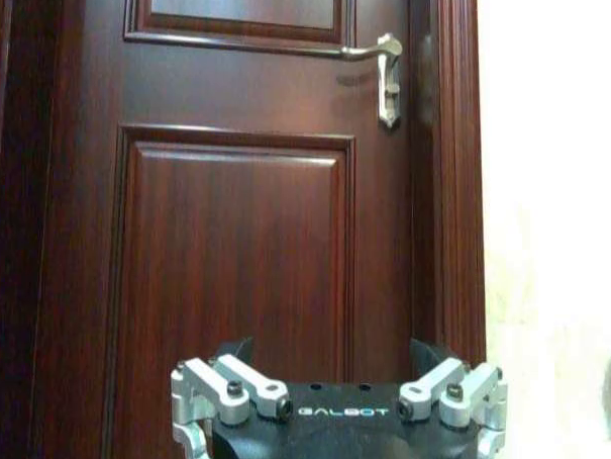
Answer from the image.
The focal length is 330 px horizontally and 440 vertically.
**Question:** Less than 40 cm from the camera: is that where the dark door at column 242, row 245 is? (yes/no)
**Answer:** no

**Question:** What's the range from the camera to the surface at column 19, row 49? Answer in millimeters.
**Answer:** Somewhere near 536 mm.

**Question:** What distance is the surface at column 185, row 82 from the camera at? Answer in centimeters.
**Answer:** Roughly 64.1 cm.

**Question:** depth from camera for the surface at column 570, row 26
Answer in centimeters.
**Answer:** Looks like 58.6 cm.

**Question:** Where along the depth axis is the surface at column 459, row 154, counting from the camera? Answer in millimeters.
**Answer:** 536 mm from the camera.

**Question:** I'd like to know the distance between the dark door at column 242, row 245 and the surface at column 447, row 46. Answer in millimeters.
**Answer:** approx 445 mm

